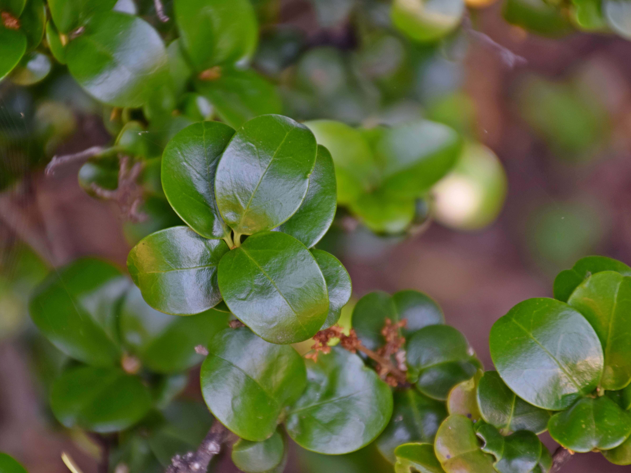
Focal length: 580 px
The glossy leaf at x=264, y=173 lies at roughly 124 millimetres from the camera.
Measured in 3D, the distance from the twig at x=73, y=158 to the glossy leaf at x=264, y=173 is 78 millimetres.
Out of pixel x=50, y=221 and the twig at x=73, y=158, the one further from the camera is pixel x=50, y=221.
Of pixel x=193, y=71 and pixel x=242, y=342, the more remote from the camera is pixel x=193, y=71.
The depth of pixel x=188, y=2 is 167 millimetres.
